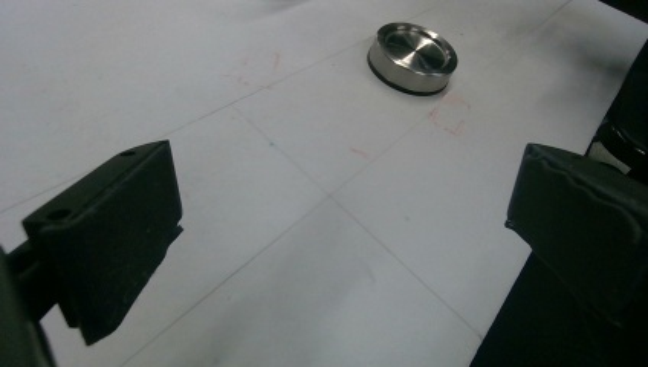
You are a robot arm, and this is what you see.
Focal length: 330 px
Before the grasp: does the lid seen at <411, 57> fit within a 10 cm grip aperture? Yes.
